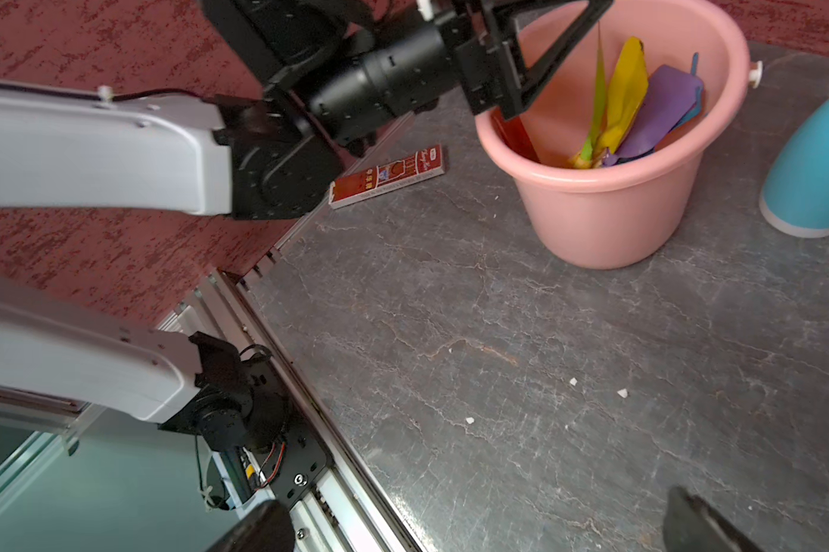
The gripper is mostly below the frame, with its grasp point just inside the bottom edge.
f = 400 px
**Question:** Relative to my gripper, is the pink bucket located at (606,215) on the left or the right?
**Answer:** right

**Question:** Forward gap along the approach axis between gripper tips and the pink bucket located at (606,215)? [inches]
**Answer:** 10.6 in

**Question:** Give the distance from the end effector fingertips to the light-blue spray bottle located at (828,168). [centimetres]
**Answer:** 41.8 cm

